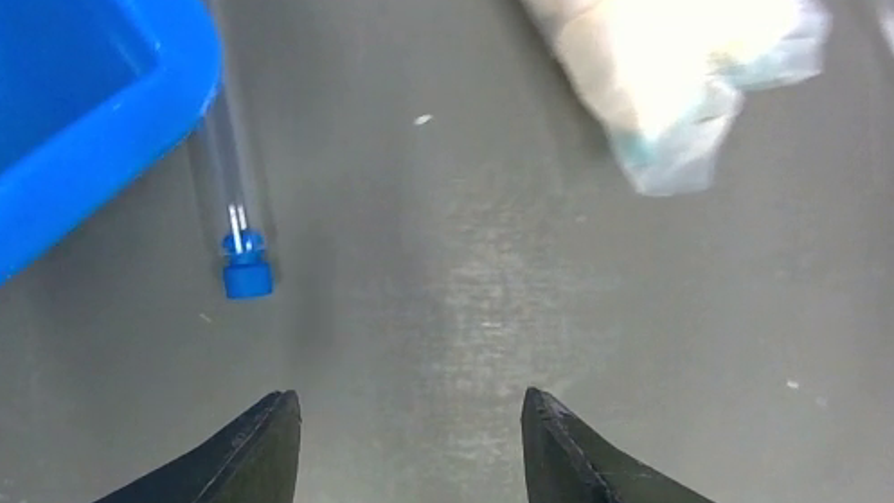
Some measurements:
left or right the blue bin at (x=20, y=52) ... left
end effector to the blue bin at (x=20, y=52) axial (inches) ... 3
